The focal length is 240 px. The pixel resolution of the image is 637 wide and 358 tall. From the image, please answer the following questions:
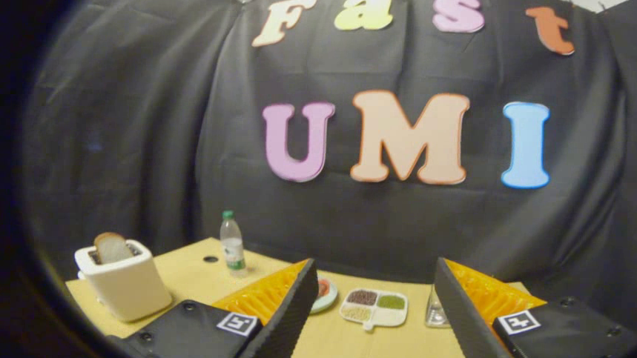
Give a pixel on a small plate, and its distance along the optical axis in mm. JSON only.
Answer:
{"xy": [325, 293], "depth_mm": 577}

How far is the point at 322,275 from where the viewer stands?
0.70m

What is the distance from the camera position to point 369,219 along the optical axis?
69.2cm

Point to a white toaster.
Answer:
(124, 282)

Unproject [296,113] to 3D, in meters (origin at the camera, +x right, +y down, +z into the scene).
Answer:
(-0.080, -0.238, 0.764)

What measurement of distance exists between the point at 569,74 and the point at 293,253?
1.17 meters

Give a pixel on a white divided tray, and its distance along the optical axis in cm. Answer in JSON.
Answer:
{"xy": [374, 307], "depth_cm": 49.8}

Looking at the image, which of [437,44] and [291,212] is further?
[291,212]

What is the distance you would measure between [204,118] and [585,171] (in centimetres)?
143.4

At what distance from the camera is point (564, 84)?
14.85 inches

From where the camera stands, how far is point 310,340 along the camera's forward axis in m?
0.40

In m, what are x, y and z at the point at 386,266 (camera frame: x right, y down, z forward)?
(0.196, 0.315, 0.690)

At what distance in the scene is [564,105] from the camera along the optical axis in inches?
15.37

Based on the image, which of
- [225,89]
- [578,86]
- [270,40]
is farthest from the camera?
[225,89]

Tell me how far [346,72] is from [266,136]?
36.1 centimetres

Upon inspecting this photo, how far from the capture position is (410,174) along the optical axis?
0.62 meters

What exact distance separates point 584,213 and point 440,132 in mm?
564

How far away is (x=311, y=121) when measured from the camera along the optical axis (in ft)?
2.42

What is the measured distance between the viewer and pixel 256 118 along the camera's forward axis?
32.97 inches

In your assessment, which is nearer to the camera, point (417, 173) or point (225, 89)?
point (417, 173)

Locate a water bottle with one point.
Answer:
[232,244]
